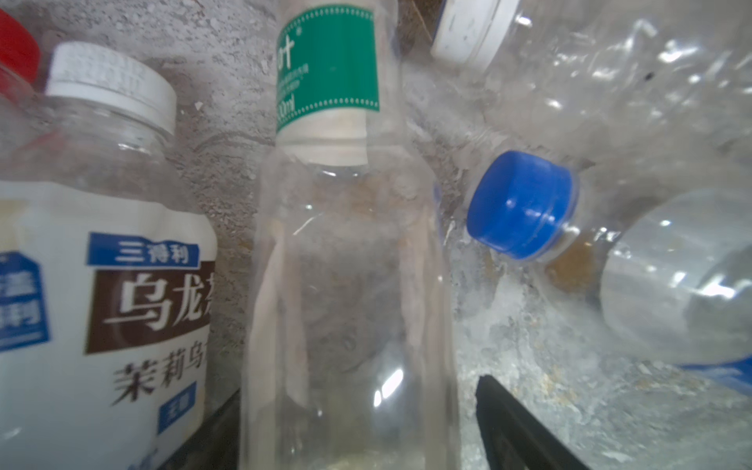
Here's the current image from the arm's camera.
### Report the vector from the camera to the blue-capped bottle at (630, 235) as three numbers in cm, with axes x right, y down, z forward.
(7.6, -0.2, 7.6)

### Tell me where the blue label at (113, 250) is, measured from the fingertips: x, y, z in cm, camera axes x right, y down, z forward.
(-6.1, -4.9, -3.0)

